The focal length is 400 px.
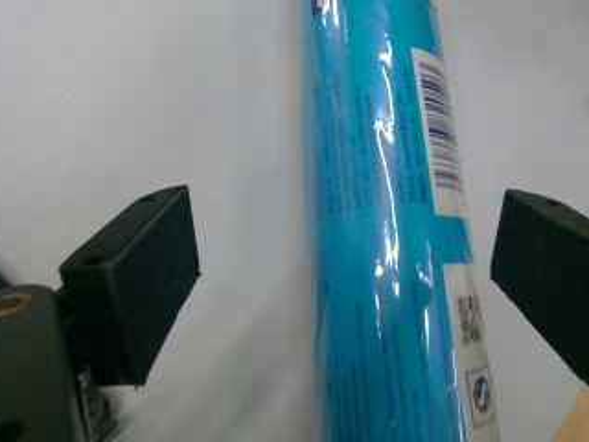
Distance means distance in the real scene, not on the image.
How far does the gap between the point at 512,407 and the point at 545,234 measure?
0.12 meters

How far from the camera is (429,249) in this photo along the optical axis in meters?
0.12

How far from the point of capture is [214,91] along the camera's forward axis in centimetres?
20.1

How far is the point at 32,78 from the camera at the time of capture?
7.94 inches

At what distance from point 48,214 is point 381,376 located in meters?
0.16

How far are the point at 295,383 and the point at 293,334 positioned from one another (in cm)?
2.0

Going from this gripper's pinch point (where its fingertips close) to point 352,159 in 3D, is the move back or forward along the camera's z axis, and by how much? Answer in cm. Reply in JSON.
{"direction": "forward", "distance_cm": 2.5}

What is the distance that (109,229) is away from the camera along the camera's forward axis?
0.08 metres

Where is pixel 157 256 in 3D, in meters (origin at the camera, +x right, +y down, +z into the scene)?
(-0.028, 0.007, 0.084)

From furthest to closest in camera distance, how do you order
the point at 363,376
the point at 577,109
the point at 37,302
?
1. the point at 577,109
2. the point at 363,376
3. the point at 37,302

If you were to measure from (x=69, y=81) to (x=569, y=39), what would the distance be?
259 mm

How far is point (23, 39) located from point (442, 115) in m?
0.21

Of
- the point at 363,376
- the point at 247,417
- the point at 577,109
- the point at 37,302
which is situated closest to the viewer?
the point at 37,302

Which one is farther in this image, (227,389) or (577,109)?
(577,109)

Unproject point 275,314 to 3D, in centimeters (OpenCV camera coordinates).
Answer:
(-0.8, 4.0, 17.3)

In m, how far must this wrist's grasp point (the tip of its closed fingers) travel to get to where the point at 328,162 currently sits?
0.03

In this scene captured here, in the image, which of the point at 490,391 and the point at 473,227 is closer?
the point at 490,391

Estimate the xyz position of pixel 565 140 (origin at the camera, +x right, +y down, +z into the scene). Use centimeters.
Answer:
(13.5, -4.0, 18.9)

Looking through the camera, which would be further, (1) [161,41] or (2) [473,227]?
(1) [161,41]

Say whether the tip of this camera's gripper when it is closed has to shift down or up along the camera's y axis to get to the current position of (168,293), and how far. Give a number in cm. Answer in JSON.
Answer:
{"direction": "down", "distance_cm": 2.0}

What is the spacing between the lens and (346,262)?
0.13 metres

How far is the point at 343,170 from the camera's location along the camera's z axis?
13.3 centimetres

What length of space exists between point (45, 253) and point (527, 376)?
8.50 inches

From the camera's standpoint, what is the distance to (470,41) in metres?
0.20

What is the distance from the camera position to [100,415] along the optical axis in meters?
0.16

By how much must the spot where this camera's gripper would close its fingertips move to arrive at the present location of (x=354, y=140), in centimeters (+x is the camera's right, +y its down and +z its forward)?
(0.9, -2.2, 2.6)

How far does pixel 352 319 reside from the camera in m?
0.12
